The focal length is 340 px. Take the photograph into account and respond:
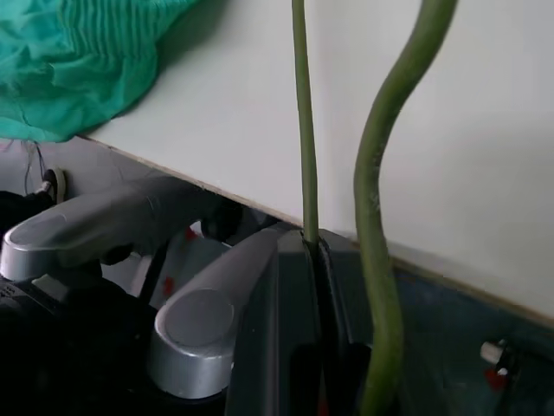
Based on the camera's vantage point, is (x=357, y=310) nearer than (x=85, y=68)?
Yes

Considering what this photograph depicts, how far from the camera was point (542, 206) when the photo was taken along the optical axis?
0.088 metres

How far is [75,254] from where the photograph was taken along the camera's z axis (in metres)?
0.355

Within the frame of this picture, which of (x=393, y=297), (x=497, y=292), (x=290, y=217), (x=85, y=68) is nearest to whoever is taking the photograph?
(x=393, y=297)

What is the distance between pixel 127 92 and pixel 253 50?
72 millimetres

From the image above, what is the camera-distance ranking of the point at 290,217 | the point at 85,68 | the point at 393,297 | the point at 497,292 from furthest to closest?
the point at 85,68, the point at 290,217, the point at 497,292, the point at 393,297

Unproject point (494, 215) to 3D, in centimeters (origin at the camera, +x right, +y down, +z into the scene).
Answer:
(6.0, 0.2, 9.2)

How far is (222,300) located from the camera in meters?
0.283

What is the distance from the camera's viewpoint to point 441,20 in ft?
0.167

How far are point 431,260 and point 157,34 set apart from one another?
146mm

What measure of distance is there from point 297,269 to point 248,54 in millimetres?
96

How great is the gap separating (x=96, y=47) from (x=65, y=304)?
0.635 ft

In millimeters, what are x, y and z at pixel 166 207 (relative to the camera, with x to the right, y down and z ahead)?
(-149, -1, 472)

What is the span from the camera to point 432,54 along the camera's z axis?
53 mm

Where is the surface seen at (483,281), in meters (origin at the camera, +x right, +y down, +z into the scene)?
(0.057, 0.020, 0.092)

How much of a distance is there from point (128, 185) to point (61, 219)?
10.5 centimetres

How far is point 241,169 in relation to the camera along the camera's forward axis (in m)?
0.135

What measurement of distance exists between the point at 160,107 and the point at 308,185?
0.101m

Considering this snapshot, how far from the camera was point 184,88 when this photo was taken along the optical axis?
0.150 m

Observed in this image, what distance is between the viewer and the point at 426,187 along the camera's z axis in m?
0.098

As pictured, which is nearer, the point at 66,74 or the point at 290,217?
the point at 290,217

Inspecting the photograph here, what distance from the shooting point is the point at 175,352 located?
250 millimetres

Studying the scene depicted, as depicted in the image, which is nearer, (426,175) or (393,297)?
(393,297)
